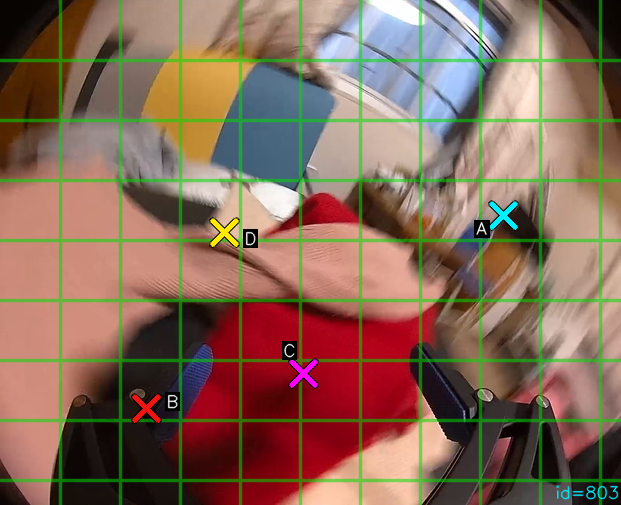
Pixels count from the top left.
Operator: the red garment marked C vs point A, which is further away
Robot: point A
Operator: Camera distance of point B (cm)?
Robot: 5.5
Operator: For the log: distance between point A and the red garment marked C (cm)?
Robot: 217.1
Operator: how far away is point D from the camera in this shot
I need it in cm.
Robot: 29.5
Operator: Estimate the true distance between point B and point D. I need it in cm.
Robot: 26.5
